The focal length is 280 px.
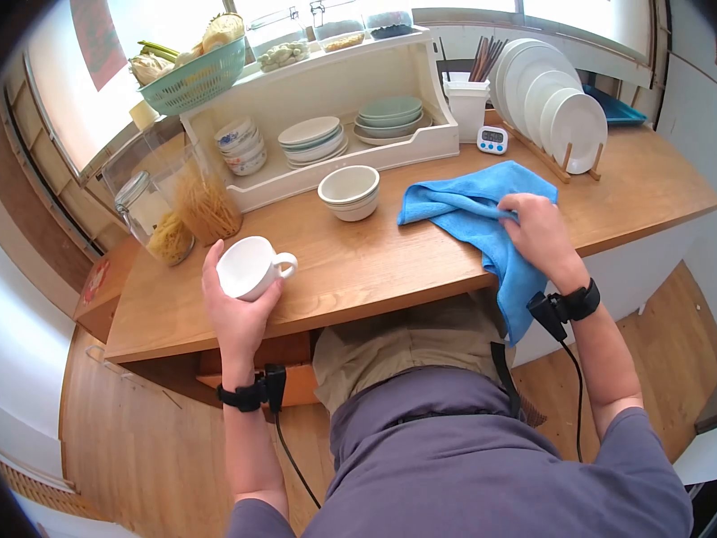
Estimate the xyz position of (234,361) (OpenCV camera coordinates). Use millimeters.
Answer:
(-155, 112, 304)

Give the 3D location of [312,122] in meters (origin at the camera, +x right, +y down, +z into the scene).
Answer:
(-0.108, -0.337, 0.563)

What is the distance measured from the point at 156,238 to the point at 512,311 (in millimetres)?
686

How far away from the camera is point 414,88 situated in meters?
0.569

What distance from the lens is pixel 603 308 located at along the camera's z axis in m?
0.232

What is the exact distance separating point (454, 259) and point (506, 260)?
2.96 inches

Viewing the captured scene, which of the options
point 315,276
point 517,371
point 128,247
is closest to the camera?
point 315,276

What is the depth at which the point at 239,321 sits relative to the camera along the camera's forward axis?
311 mm

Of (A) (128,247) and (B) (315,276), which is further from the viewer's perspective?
(A) (128,247)

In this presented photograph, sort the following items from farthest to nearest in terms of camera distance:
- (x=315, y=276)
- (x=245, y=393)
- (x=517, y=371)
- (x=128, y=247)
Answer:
(x=517, y=371)
(x=128, y=247)
(x=315, y=276)
(x=245, y=393)

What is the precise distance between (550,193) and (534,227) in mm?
168

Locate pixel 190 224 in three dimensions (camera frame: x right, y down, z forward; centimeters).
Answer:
(-35.2, -9.5, 49.2)

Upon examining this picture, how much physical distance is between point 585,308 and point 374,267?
0.291 meters

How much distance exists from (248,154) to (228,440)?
61.8 cm

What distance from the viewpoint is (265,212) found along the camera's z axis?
55.0 centimetres

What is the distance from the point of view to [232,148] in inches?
22.96

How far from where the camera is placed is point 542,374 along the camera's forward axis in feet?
2.995

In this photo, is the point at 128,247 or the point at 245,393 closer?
the point at 245,393

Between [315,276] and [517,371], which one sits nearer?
[315,276]

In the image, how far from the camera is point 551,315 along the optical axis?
0.931 ft

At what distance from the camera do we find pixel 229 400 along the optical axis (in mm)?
301

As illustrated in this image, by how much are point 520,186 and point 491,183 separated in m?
0.050

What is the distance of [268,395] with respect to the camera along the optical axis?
0.347 metres
